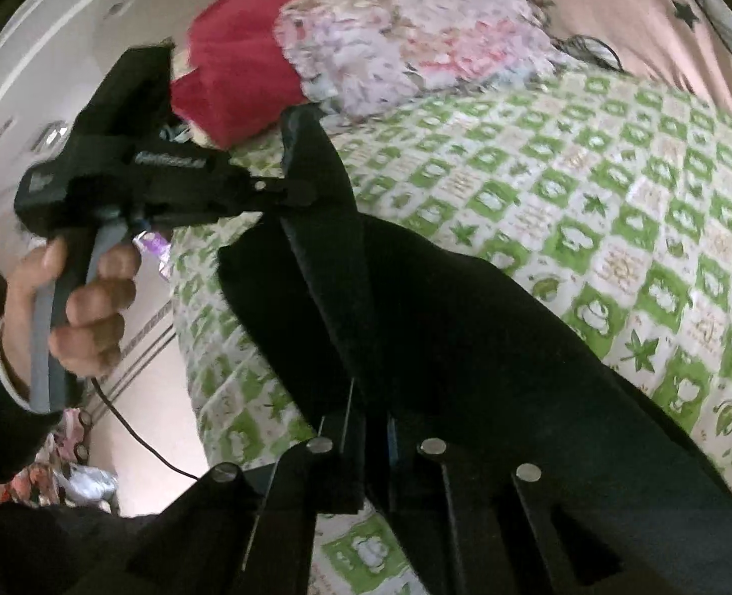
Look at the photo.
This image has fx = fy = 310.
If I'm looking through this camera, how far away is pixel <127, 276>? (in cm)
~14.0 centimetres
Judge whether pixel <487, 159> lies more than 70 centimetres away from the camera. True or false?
false
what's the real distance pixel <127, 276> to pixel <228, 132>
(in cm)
~40.9 centimetres
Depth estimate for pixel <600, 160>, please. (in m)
~0.207 metres
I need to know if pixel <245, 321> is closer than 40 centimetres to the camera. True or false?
true
